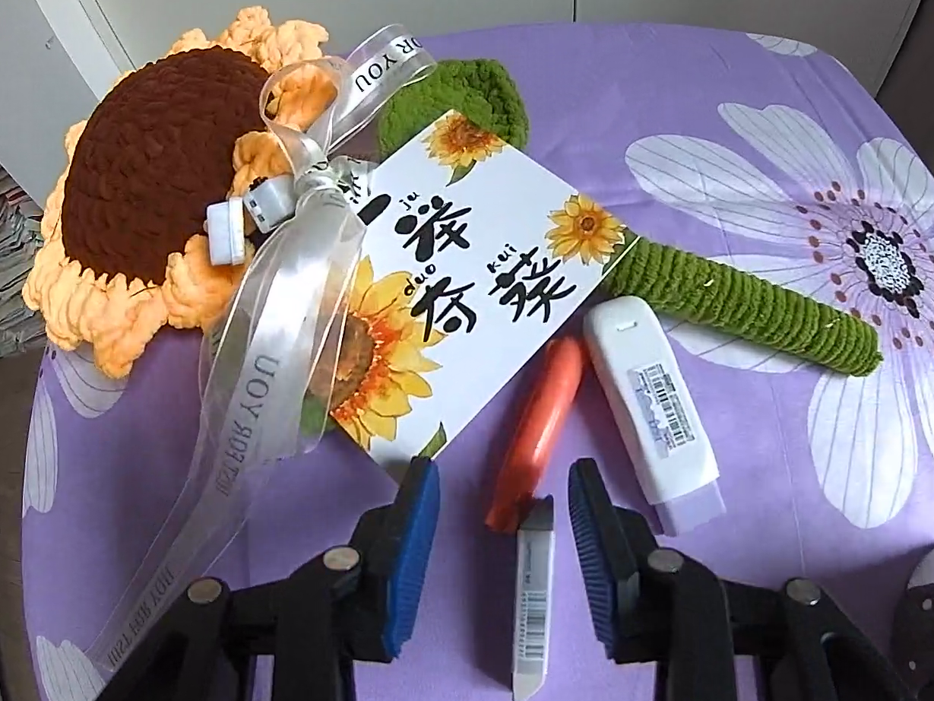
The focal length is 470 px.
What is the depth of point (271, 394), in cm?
11.5
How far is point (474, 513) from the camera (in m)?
0.14
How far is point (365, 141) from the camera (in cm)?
16.5
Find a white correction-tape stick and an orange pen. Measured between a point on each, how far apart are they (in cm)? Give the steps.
White correction-tape stick: at (631, 356), depth ≈ 14.0 cm
Orange pen: at (552, 397), depth ≈ 14.4 cm
Difference across the image ≈ 2.7 cm
Depth difference = 14.4 - 14.0 = 0.4 cm
Distance = √(difference across the image² + depth difference²) = √(2.7² + 0.4²) = 2.7 cm
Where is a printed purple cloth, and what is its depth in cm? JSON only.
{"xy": [745, 150], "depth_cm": 19.9}
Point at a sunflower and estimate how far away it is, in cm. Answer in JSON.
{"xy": [585, 229], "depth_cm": 14.5}
